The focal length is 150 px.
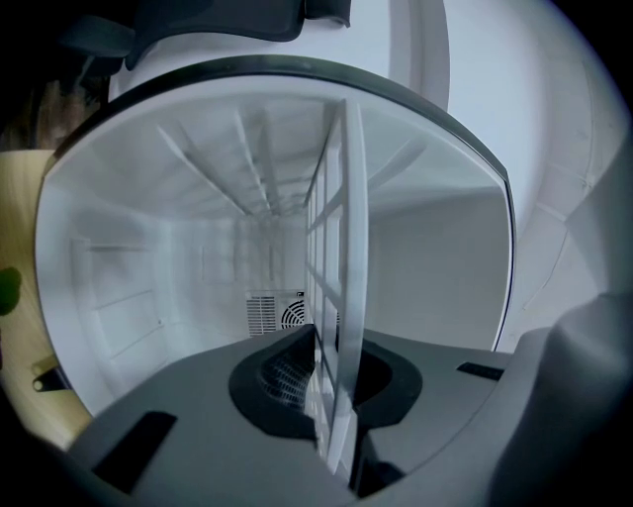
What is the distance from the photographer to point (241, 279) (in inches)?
8.69

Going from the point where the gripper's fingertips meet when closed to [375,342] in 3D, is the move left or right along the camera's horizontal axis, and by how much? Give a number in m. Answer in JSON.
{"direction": "right", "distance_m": 0.025}

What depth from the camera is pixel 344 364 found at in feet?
0.185

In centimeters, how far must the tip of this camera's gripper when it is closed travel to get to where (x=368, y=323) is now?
20.0

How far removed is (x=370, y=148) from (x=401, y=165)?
0.90 inches

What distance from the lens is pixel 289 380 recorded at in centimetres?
7.1

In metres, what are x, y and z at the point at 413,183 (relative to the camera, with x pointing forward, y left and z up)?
(0.101, -0.077, 0.055)

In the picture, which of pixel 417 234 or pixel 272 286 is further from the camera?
pixel 272 286

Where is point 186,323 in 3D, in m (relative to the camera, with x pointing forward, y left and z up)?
(0.196, 0.230, -0.124)

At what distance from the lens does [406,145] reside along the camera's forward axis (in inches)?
2.37

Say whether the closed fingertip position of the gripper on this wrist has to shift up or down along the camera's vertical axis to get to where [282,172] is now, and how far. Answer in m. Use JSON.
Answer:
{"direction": "up", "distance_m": 0.109}

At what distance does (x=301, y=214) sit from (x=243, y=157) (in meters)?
0.140

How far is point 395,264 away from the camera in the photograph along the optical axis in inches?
8.01

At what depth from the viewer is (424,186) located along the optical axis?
102 millimetres

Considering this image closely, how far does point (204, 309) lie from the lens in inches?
8.13

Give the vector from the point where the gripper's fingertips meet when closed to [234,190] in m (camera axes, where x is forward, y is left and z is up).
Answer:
(0.007, 0.082, 0.109)

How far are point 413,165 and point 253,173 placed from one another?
0.107 metres

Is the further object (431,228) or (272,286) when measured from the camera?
(272,286)

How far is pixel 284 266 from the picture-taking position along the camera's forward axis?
233 millimetres

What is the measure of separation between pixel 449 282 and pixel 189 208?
1.012ft

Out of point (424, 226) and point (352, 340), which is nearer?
point (352, 340)

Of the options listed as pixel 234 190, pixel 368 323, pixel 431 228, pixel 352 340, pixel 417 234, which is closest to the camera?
pixel 352 340

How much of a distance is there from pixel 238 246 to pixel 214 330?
155 mm

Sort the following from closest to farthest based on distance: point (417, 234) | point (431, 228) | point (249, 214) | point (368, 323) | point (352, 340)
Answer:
point (352, 340)
point (431, 228)
point (417, 234)
point (249, 214)
point (368, 323)

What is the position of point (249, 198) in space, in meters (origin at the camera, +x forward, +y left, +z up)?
(0.139, 0.069, 0.055)

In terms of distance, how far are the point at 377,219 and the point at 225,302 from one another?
282 millimetres

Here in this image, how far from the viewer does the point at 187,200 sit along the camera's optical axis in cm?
13.0
